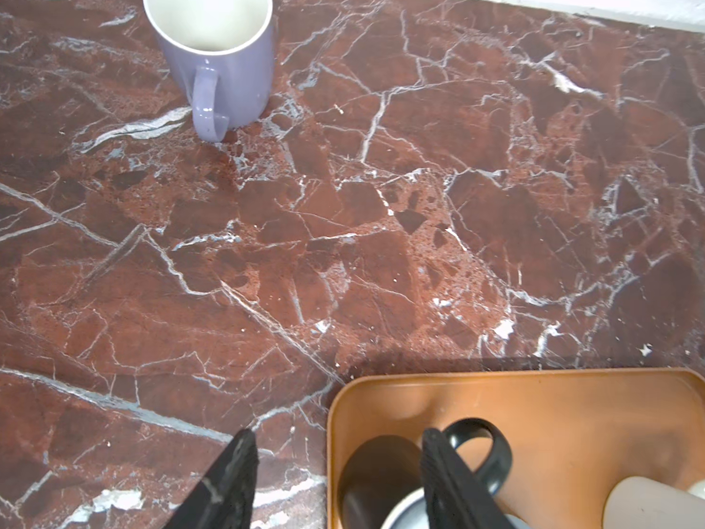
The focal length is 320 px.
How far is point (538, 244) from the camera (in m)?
0.330
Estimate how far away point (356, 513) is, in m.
0.204
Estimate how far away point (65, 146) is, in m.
0.272
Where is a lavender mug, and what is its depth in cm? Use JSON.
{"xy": [208, 16], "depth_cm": 26.9}
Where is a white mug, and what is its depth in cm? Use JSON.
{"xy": [656, 519], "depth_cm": 24.6}
